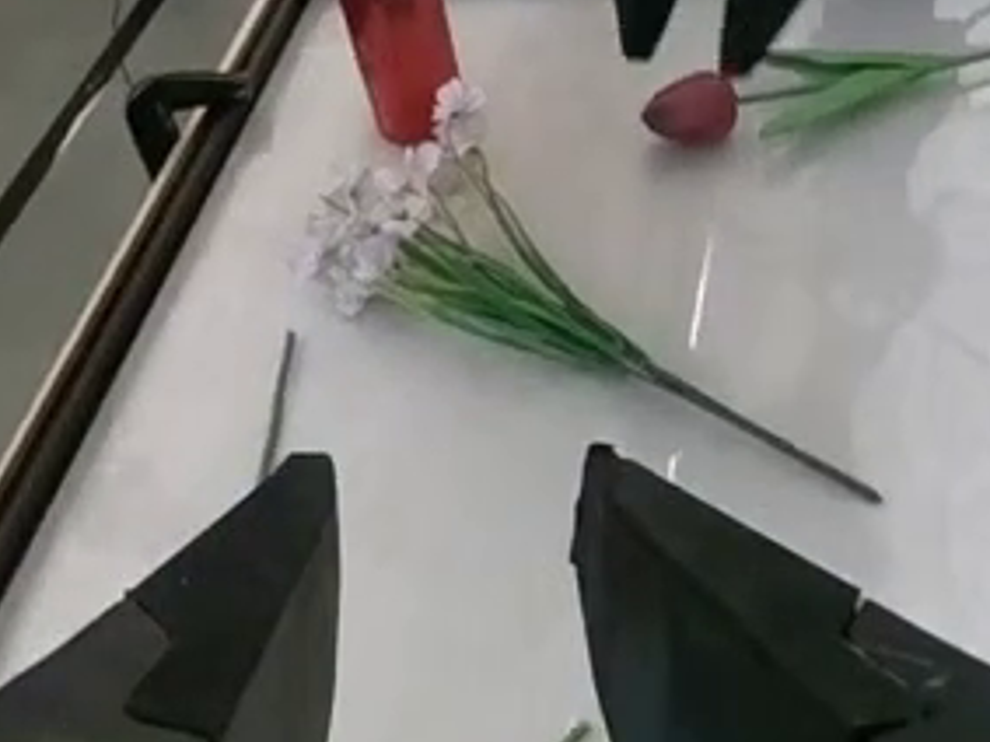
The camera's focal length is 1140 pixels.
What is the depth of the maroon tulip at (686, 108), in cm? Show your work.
Actual span ≈ 4.4 cm
Edge pixels: (645, 108), (736, 108)
Apparent span = 736 - 645 = 91 px
Distance = focal length × actual span / apparent span = 1140 × 4.4 / 91 = 55.1 cm
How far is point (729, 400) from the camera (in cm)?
47.2
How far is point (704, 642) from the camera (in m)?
0.075
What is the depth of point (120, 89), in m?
2.302
